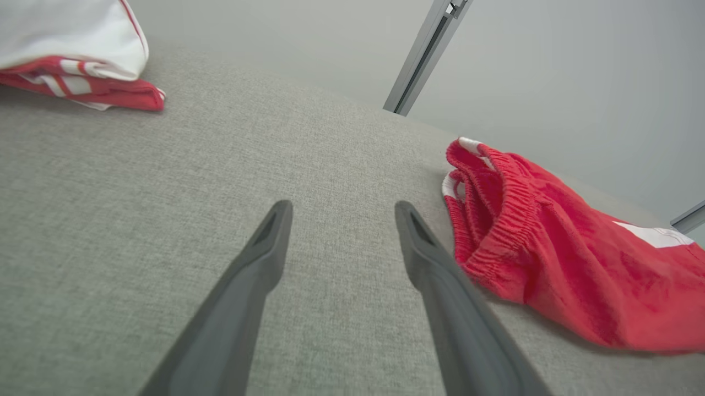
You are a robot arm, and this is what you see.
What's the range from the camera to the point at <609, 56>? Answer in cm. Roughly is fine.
54 centimetres
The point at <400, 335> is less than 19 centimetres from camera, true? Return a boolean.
true
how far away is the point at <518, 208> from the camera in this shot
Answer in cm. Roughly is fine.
15 centimetres
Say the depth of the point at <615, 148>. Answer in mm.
674 millimetres
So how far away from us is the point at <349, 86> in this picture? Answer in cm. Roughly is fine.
61 centimetres
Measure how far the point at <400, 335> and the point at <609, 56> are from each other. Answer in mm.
746 millimetres
